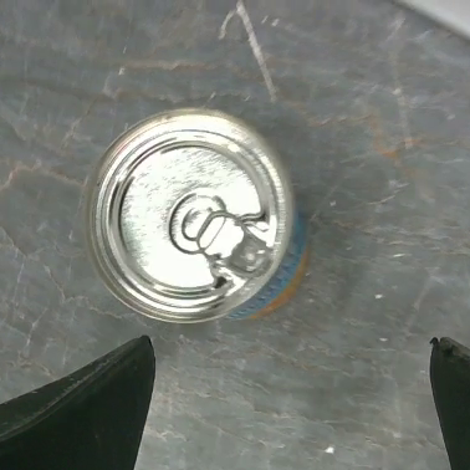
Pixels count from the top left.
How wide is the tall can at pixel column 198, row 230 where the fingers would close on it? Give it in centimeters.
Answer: Approx. 8.5 centimeters.
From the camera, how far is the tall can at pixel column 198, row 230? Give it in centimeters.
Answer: Approx. 19.4 centimeters.
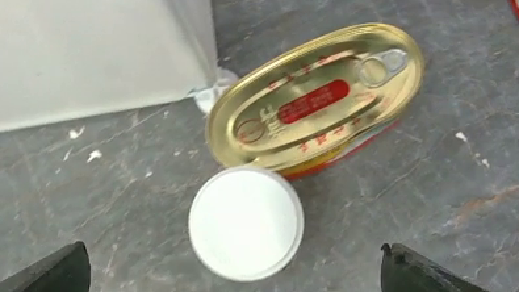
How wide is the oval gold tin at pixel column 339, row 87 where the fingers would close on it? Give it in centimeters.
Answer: Approx. 7.5 centimeters.
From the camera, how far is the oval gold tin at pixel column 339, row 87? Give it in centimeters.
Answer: Approx. 33.3 centimeters.
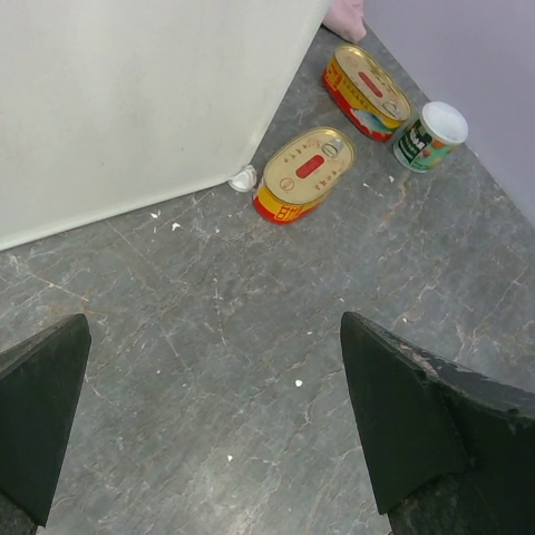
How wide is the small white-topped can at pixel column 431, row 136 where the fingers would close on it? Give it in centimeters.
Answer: Approx. 6.3 centimeters.
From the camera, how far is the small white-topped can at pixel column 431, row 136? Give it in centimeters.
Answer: Approx. 55.4 centimeters.
